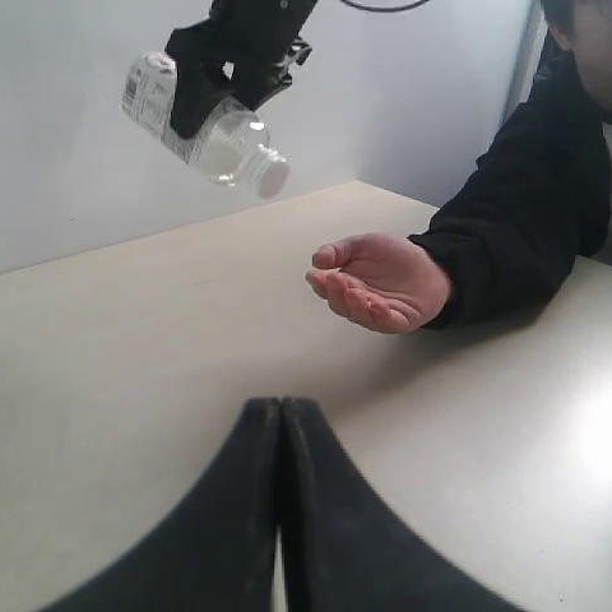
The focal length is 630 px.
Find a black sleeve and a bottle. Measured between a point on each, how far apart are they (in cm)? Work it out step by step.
Black sleeve: at (504, 239), depth ≈ 65.4 cm
Bottle: at (232, 153), depth ≈ 44.8 cm
Difference in the image plane ≈ 27.1 cm
Depth difference = 65.4 - 44.8 = 20.6 cm
Total distance = sqrt(difference in the image plane^2 + depth difference^2) = sqrt(27.1^2 + 20.6^2) = 34.0 cm
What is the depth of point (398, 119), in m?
1.10
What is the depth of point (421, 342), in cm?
61.6
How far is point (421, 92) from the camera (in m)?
1.13
